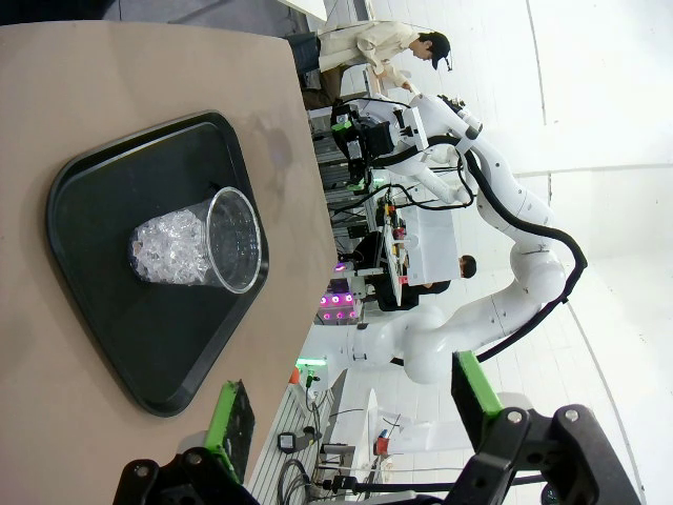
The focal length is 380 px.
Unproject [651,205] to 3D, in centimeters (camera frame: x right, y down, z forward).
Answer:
(371.7, -81.8, 347.9)

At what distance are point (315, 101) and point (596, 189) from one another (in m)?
3.350

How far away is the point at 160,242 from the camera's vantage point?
0.304 m

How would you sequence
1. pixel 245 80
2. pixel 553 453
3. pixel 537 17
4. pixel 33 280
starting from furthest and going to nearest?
pixel 537 17 → pixel 245 80 → pixel 33 280 → pixel 553 453

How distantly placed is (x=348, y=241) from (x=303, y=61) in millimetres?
1506

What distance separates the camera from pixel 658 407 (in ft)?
6.852

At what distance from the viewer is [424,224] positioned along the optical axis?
2.714 metres

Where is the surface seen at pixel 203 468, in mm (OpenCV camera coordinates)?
(-39, 54, 91)

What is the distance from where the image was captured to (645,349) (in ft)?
8.626

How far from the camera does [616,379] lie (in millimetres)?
2526

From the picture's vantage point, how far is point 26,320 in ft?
0.682

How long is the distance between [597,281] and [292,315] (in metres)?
4.236

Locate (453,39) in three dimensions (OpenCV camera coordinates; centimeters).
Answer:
(111.1, -238.4, 325.6)

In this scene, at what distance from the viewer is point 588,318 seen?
3271mm

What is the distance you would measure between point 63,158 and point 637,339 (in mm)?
3975

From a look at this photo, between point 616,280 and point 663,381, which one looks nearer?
point 663,381

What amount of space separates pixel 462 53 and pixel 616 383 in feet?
11.295

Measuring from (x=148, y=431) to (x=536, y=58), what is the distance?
425.1cm

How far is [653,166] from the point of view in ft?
10.670

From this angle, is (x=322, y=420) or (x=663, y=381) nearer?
(x=322, y=420)

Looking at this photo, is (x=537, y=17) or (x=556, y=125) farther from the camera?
(x=556, y=125)

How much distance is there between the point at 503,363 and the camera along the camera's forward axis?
3186 mm

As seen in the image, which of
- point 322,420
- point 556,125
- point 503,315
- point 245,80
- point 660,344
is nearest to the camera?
point 245,80
